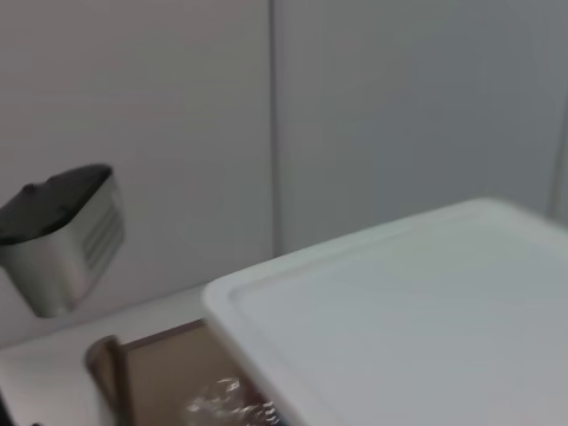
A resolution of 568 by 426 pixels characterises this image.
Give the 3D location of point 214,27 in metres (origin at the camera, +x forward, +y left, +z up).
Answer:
(0.704, 0.067, 0.179)

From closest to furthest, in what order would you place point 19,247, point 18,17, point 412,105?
point 19,247 < point 18,17 < point 412,105

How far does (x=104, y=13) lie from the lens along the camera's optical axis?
64.0 centimetres

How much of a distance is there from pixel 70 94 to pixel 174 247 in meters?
0.217

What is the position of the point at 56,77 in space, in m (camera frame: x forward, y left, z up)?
(0.645, 0.203, 0.121)

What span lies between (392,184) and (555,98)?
0.775 ft

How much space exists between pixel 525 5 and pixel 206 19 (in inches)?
14.59

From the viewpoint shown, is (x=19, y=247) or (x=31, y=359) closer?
(x=19, y=247)

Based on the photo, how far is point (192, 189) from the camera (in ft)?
2.562

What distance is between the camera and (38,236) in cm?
28.3

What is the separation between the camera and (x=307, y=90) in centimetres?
76.5

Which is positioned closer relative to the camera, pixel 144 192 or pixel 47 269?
pixel 47 269

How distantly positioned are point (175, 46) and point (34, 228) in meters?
0.437

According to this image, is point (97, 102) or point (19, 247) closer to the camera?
point (19, 247)

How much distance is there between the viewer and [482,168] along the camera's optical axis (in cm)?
94.1

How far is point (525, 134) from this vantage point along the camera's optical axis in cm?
94.4

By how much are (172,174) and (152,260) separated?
101 millimetres

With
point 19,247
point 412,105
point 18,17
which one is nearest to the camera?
point 19,247

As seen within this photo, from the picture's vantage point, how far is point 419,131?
862 millimetres

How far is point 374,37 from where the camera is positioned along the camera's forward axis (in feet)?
2.513

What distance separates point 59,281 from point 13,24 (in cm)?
38.7

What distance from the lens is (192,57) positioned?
70.7 cm

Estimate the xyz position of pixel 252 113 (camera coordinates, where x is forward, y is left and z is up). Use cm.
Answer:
(77.7, 3.3, 10.6)
